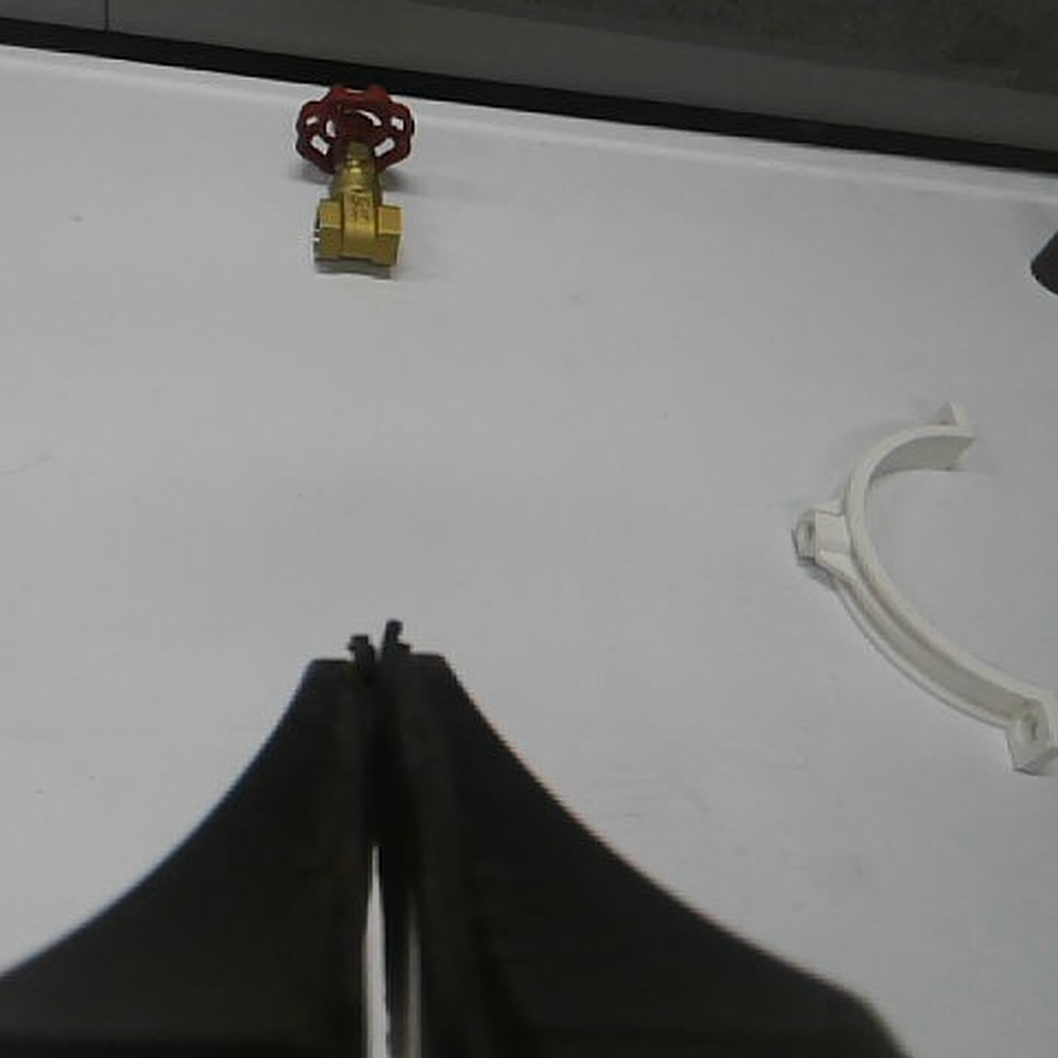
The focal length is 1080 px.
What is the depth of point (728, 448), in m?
0.434
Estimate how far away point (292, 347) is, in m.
0.430
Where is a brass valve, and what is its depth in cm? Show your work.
Position in the image: (340, 126)
Endpoints: (341, 259), (358, 94)
Span in pixels = sqrt((358 - 341)^2 + (259 - 94)^2) = 166 px
Actual span ≈ 7.2 cm
Distance from the camera = focal length * actual span / span in pixels = 1080 * 7.2 / 166 = 46.8 cm
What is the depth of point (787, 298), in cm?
49.9
